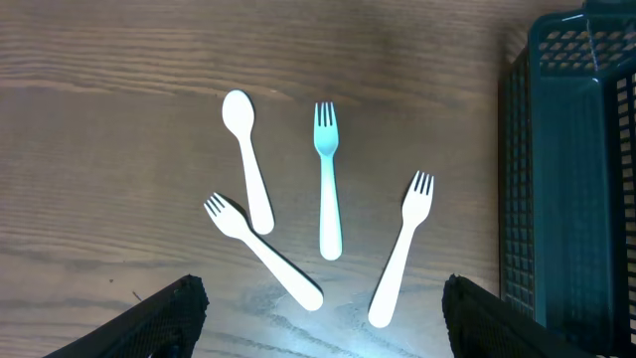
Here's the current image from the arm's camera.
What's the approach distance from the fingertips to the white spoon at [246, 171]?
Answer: 24.2 cm ahead.
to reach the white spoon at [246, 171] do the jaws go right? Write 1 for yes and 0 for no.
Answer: 0
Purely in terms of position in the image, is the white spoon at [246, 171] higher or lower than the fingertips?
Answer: The white spoon at [246, 171] is higher in the image.
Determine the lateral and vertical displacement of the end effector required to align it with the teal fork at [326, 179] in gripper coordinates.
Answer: Move 0.6 cm right and 7.6 cm down.
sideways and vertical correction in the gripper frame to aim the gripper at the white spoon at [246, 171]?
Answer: Go 7.9 cm left and 7.2 cm down.
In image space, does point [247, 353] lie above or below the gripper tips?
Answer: Point [247, 353] appears below the gripper tips in the 2D image.
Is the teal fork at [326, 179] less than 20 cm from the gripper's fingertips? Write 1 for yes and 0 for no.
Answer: 0
